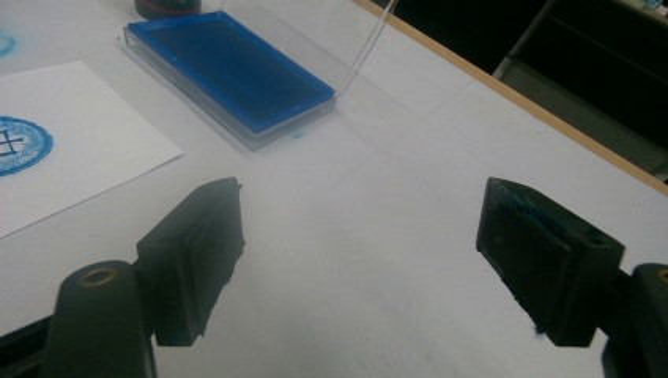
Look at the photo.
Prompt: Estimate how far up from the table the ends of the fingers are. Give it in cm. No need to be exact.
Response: Approximately 7 centimetres.

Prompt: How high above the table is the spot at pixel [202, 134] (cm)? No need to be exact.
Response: Approximately 0 centimetres.

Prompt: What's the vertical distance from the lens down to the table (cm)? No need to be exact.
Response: Approximately 15 centimetres.

